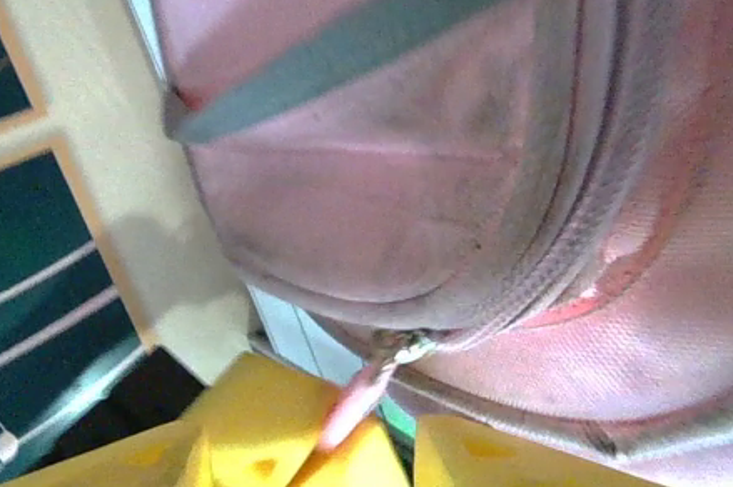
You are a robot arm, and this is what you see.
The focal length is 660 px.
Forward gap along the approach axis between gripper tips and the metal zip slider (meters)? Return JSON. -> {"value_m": 0.033}
